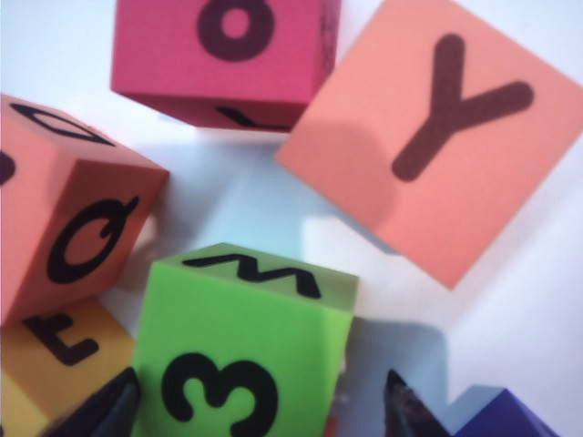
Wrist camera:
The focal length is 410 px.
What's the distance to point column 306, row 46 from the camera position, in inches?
About 3.6 inches.
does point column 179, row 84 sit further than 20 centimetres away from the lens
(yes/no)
no
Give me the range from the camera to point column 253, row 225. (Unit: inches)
Approximately 5.8 inches.
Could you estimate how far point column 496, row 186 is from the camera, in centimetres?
Approximately 8.7 centimetres.
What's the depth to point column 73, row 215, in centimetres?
Looks like 11.3 centimetres.
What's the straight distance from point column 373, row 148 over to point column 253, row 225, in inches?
approx 2.7 inches
